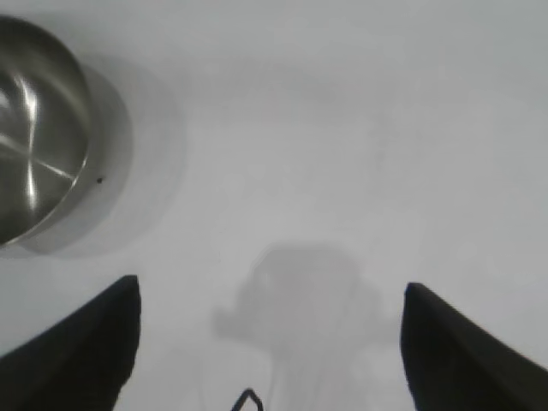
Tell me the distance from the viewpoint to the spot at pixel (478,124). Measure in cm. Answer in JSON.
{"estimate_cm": 44}

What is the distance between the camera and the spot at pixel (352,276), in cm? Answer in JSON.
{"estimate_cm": 42}

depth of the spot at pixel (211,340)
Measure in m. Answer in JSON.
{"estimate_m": 0.41}

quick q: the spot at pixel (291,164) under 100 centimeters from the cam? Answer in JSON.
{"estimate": true}

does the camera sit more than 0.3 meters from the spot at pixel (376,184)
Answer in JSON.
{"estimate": true}

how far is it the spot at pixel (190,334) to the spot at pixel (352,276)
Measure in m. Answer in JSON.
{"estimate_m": 0.16}

